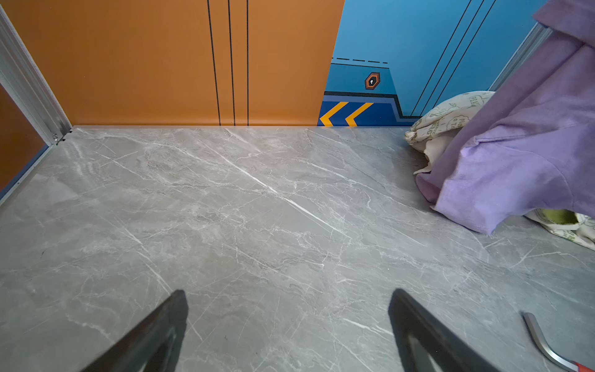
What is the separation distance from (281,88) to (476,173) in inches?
16.85

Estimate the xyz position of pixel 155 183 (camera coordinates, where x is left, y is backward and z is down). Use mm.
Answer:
(235, -362, 1)

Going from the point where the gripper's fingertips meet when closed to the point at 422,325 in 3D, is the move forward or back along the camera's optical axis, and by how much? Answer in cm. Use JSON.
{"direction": "back", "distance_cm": 2.0}

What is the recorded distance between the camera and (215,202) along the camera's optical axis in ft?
1.15

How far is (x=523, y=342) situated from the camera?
266 mm

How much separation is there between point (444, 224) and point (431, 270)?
11.0 centimetres

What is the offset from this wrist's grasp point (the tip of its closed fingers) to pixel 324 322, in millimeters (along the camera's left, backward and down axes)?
(-41, -156, 106)

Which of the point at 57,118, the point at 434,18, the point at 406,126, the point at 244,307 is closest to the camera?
the point at 244,307

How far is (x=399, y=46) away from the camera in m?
0.52

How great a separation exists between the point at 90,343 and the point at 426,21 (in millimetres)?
794

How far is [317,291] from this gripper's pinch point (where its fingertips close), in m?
0.20

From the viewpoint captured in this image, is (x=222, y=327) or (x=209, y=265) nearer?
(x=222, y=327)

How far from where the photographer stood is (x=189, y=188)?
1.192 feet

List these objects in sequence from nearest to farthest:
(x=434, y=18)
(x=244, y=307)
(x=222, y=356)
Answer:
1. (x=222, y=356)
2. (x=244, y=307)
3. (x=434, y=18)

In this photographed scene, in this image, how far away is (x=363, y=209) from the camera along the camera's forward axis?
385 mm

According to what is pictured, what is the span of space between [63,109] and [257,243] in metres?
0.51

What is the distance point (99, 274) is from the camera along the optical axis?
0.829 ft

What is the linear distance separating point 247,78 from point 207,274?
0.41 m

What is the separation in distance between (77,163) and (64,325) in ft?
0.89

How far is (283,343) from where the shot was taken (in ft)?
0.76

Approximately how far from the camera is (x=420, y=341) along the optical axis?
7.6 centimetres

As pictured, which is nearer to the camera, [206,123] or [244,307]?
[244,307]

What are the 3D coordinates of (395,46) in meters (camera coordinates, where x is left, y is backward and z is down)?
(-0.263, -0.523, -0.319)

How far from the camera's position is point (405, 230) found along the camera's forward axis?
1.200 feet

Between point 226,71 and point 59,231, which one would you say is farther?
point 226,71

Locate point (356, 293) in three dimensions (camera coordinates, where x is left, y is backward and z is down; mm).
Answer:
(-88, -278, 139)

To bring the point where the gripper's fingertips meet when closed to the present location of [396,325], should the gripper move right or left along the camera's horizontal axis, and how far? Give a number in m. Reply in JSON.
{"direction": "right", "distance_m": 0.047}
